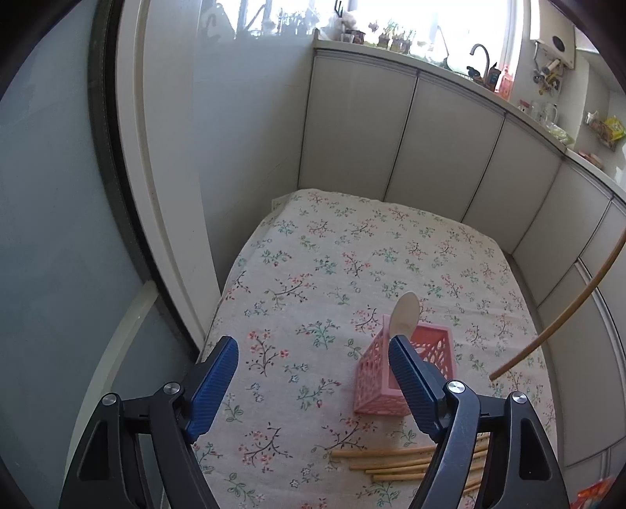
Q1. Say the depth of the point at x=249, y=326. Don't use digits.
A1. two hundred ninety-seven millimetres

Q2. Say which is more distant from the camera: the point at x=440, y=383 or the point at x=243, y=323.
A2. the point at x=243, y=323

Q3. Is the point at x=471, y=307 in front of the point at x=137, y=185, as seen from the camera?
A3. no

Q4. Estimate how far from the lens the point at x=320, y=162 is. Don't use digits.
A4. nine hundred eighty-two millimetres

